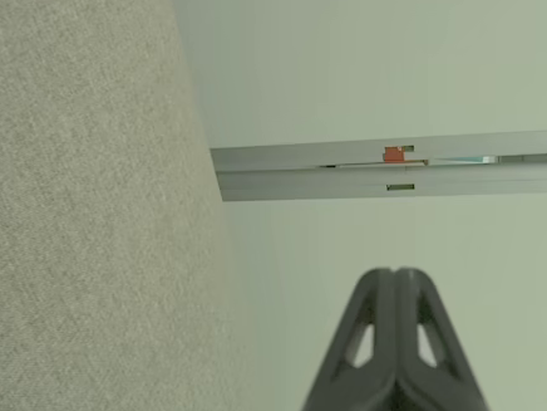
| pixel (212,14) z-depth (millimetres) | 714 |
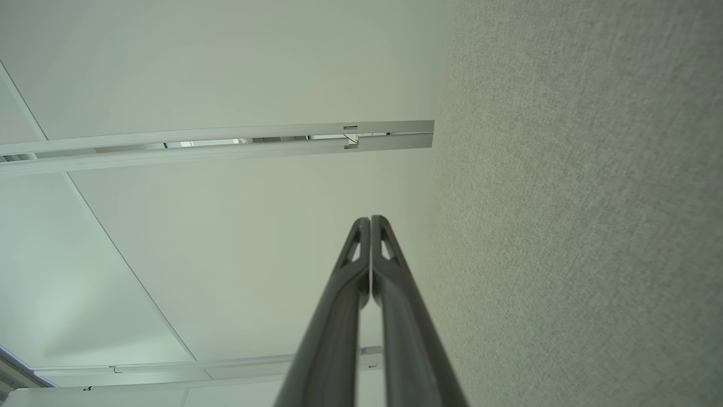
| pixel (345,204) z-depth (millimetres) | 837 |
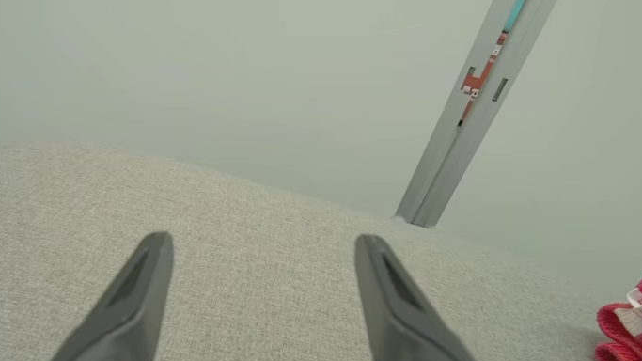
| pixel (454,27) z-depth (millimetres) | 707 |
